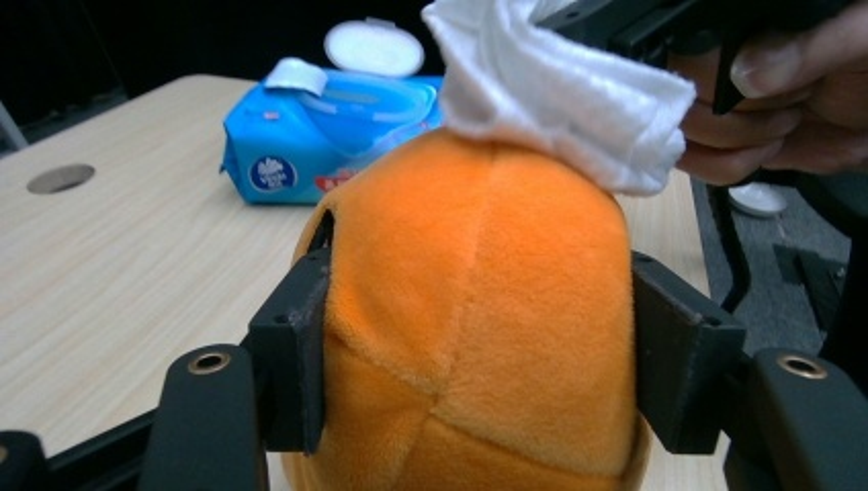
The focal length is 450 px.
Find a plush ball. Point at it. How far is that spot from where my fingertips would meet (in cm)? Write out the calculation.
Where the fingertips would meet: at (471, 275), depth ≈ 11.4 cm
Plush ball: at (480, 356), depth ≈ 6.8 cm
Forward = object depth - fingertip depth = 6.8 - 11.4 = -4.6 cm
Right of the fingertips ≈ -0.3 cm
Down from the fingertips ≈ 1.0 cm
Straight-line distance = √(forward² + right² + down²) = √((-4.6)² + (-0.3)² + 1.0²) = 4.7 cm
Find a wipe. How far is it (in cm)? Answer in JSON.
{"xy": [541, 93], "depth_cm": 9.1}
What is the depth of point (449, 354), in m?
0.068
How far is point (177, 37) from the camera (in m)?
1.141
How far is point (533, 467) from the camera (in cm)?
6.7
